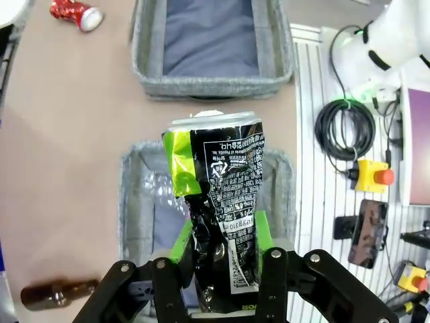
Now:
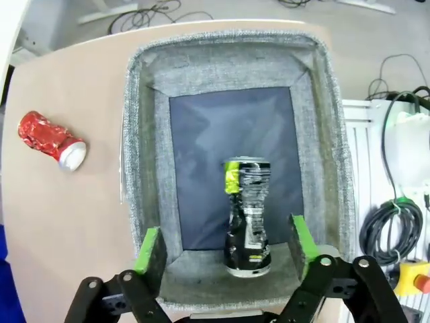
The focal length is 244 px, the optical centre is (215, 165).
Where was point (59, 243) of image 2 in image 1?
[57, 89]
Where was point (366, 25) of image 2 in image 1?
[339, 9]
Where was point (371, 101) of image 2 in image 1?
[321, 29]
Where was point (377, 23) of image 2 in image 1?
[350, 8]
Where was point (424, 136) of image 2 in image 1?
[360, 37]
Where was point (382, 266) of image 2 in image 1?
[341, 161]
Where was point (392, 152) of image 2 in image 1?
[338, 60]
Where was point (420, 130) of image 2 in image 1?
[357, 36]
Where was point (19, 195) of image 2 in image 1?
[31, 60]
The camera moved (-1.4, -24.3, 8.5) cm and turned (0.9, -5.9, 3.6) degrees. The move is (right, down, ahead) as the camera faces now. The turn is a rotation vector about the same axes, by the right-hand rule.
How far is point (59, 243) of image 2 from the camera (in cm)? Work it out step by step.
Same point in image 1: (57, 89)
Lens distortion: too large to triangulate
Estimated depth ≈ 31.9 cm
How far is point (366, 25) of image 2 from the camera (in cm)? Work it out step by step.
Same point in image 1: (339, 9)
Lens distortion: too large to triangulate
Estimated depth ≈ 110.3 cm
